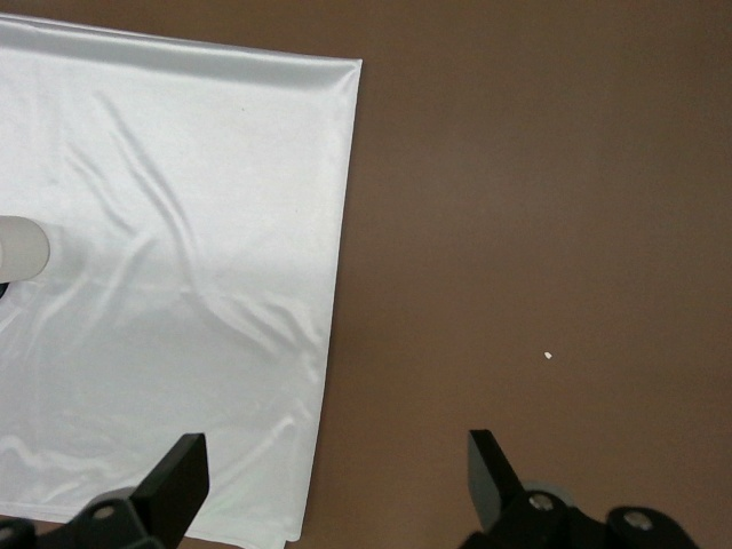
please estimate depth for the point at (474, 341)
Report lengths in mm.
Roughly 603 millimetres from the viewpoint.
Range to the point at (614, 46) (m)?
The camera is 0.551 metres from the point at (614, 46).
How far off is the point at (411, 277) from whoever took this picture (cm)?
Maybe 59.5 centimetres.
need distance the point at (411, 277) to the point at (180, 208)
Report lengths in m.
Straight line: 0.324 metres.
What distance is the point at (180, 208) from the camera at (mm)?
Depth: 594 millimetres.
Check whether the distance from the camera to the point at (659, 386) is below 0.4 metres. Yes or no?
No
